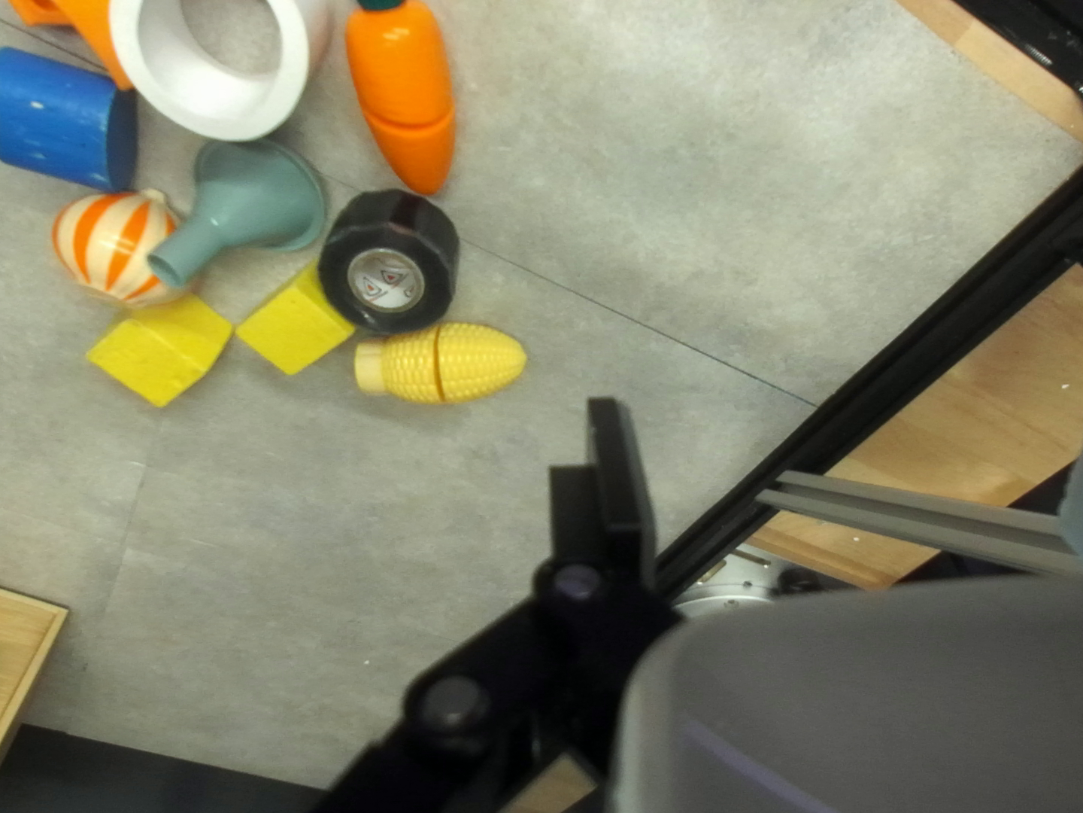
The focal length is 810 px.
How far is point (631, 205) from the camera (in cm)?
34.1
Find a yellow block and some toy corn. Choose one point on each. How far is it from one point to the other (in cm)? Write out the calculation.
Yellow block: pixel (298, 320), depth ≈ 34.9 cm
Toy corn: pixel (442, 363), depth ≈ 36.2 cm
Offset in the image plane ≈ 6.3 cm
Depth offset = 36.2 − 34.9 = 1.3 cm
Distance = √(offset in the image plane² + depth offset²) = √(6.3² + 1.3²) = 6.4 cm
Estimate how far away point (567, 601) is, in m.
0.103
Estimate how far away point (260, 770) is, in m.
0.745
